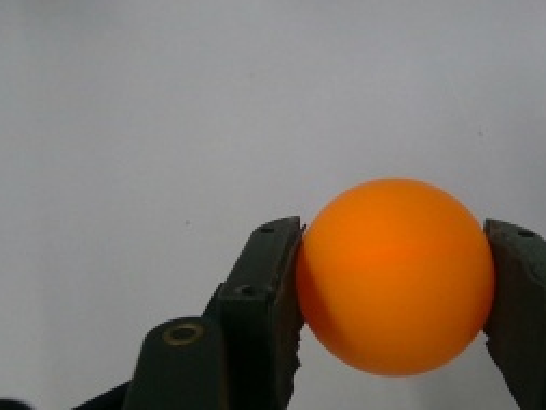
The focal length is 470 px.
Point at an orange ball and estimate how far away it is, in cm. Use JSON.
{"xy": [393, 272], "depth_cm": 7.9}
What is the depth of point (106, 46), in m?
0.22
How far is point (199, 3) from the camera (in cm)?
22.7
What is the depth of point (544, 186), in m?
0.19
